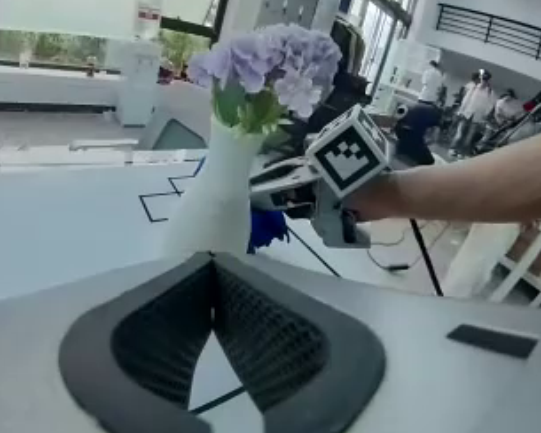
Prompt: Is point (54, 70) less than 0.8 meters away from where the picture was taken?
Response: No.

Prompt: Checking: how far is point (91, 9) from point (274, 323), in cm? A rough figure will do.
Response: 316

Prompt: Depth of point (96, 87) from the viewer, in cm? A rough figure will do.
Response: 213

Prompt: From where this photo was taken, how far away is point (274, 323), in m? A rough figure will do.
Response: 0.09

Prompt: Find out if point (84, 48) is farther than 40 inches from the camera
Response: Yes.

